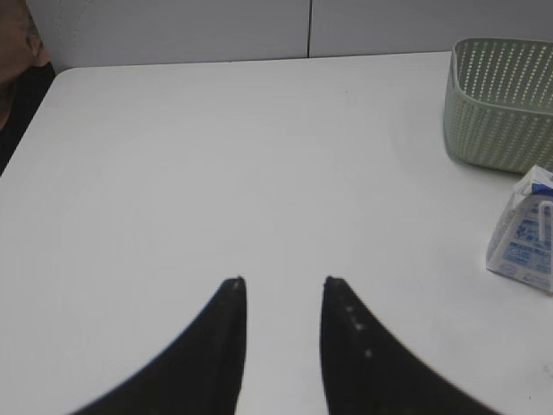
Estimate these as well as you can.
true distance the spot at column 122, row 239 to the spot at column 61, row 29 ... 14.4 inches
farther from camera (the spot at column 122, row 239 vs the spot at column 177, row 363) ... The spot at column 122, row 239
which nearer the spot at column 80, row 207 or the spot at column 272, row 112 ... The spot at column 80, row 207
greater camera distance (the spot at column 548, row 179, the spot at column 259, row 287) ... The spot at column 259, row 287
